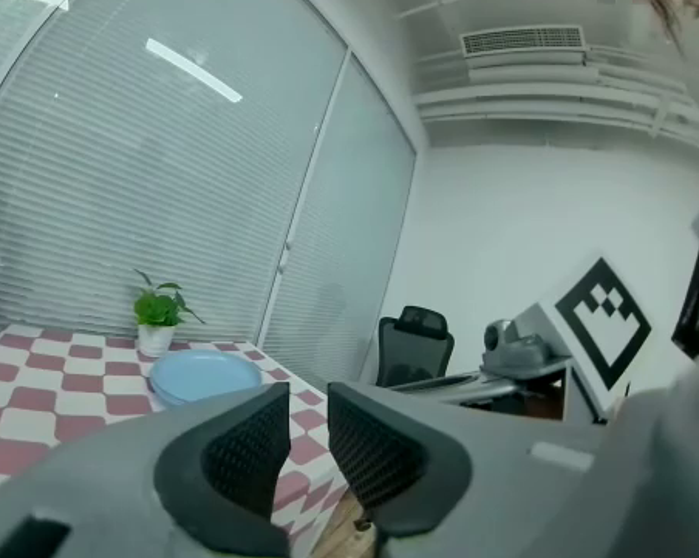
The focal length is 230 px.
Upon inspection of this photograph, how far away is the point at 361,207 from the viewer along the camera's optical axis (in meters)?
1.358

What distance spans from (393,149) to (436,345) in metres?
1.390

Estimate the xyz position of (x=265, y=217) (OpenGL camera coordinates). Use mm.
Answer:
(-325, 244, -849)

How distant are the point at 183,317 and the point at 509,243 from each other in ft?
6.644

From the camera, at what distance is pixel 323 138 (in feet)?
3.273

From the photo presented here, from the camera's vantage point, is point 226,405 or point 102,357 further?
point 102,357

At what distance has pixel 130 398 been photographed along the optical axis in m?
0.299

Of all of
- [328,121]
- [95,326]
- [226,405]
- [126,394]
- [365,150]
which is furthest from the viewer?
[365,150]

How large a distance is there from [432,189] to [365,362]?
1.533m

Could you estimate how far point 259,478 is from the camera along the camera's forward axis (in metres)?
0.077

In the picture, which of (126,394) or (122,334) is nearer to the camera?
(126,394)

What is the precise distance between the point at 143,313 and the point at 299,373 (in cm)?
89.8

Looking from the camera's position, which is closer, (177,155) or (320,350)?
(177,155)

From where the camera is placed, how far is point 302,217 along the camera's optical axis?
0.993m

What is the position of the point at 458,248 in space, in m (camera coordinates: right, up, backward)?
(0.833, 0.229, -1.734)

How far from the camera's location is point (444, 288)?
1.723 m

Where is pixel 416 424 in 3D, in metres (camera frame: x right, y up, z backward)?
(0.024, -0.048, -0.072)

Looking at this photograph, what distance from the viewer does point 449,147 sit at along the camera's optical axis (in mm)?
1917

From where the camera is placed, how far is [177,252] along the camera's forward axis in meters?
0.603

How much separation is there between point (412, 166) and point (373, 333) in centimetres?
142.4

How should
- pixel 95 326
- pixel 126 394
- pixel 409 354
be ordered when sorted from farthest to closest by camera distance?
pixel 409 354 > pixel 95 326 > pixel 126 394

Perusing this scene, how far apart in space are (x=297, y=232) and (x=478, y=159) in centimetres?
176.7

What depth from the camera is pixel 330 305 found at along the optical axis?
1294mm
